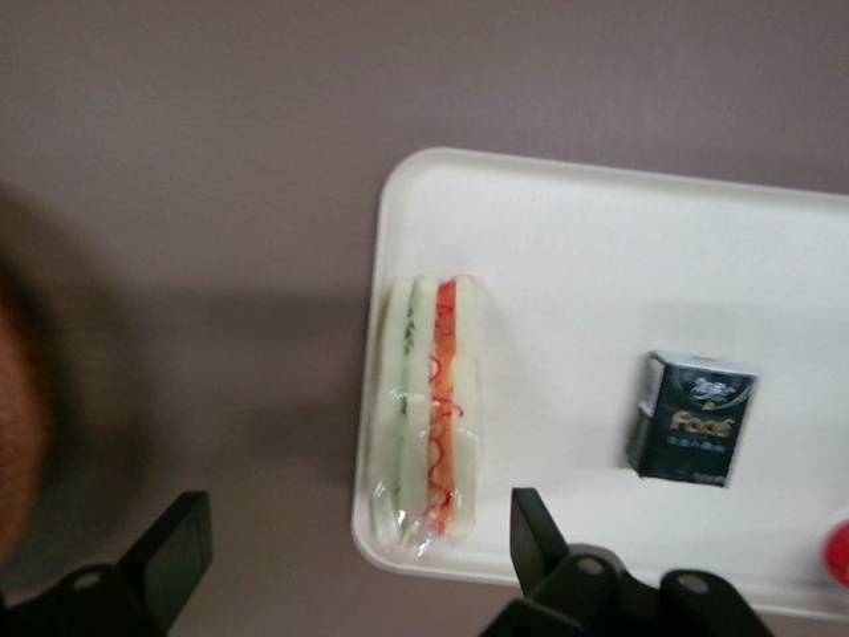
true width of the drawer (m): Not visible.
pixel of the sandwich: (x=427, y=413)
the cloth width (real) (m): Not in frame.
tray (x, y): (x=557, y=239)
